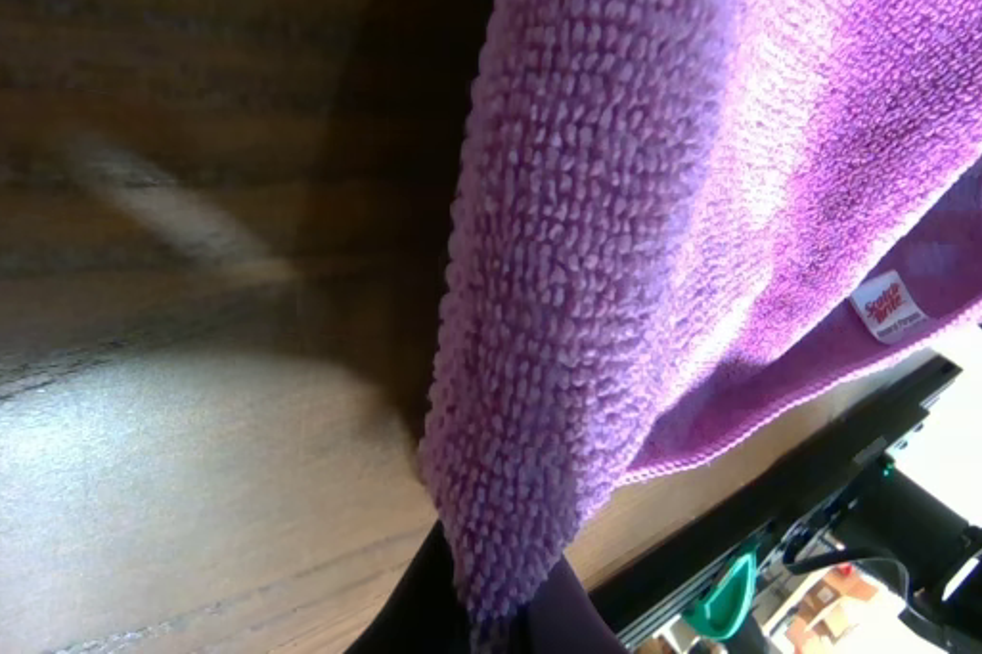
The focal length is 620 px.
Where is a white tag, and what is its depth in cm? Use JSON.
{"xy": [883, 301], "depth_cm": 20.4}
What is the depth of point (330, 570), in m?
0.129
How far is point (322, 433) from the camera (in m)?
0.102
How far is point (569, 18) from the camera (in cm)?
6.3
